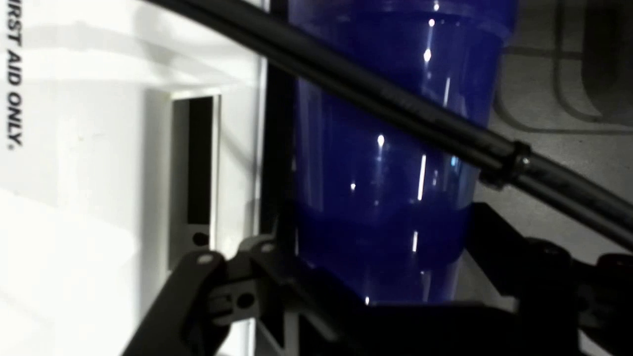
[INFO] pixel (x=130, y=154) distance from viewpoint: 14.0 centimetres
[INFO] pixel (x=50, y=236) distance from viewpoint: 13.3 centimetres
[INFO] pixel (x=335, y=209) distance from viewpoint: 12.6 centimetres
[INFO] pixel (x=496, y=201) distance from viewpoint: 19.5 centimetres
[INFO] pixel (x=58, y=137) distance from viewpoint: 13.2 centimetres
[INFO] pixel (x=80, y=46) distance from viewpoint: 13.2 centimetres
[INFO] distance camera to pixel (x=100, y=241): 13.7 centimetres
